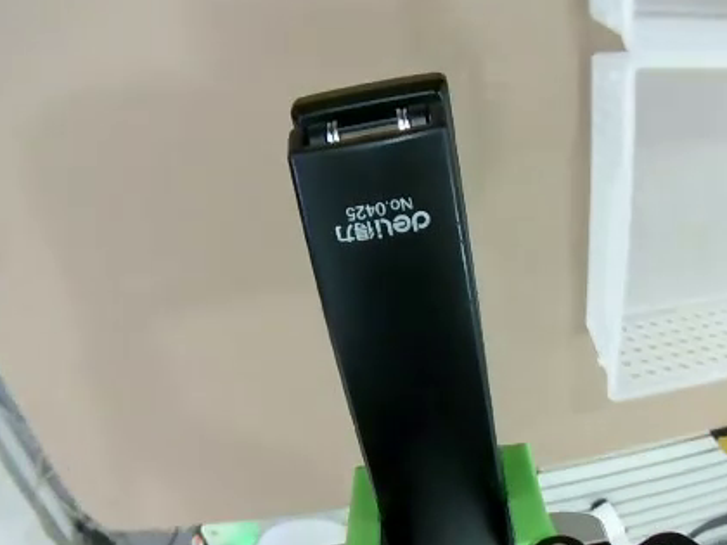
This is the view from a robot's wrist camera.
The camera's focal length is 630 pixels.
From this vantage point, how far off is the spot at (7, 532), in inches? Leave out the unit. 57.5
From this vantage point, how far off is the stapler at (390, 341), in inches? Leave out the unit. 4.4
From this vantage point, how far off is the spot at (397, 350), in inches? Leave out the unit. 4.4
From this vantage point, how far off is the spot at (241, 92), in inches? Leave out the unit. 13.4
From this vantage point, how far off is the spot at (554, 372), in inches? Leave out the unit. 17.5
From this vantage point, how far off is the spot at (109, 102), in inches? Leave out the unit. 13.3
